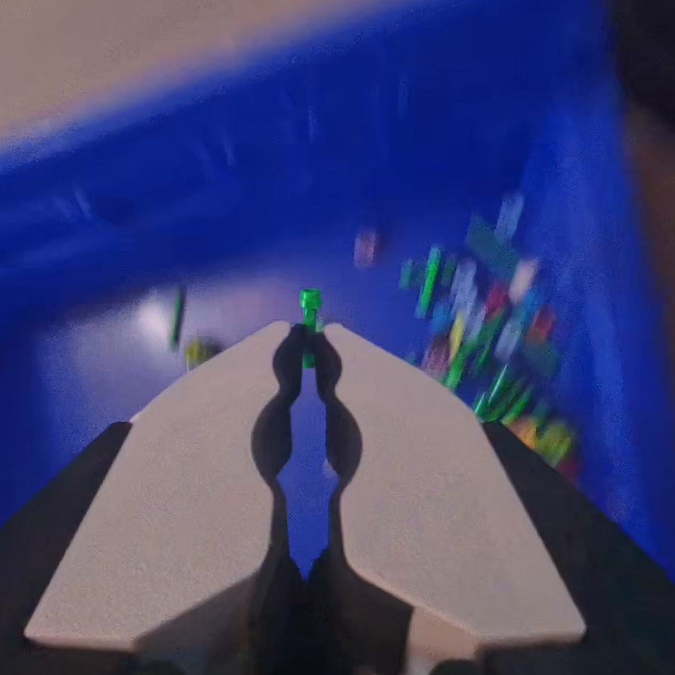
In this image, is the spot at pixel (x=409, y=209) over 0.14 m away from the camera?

yes

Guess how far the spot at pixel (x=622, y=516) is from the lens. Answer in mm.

167

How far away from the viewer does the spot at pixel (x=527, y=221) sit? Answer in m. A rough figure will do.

0.21

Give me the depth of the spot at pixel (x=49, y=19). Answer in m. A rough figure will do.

0.26

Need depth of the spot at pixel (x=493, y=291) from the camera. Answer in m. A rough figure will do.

0.21

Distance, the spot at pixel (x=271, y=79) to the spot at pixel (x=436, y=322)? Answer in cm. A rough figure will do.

11

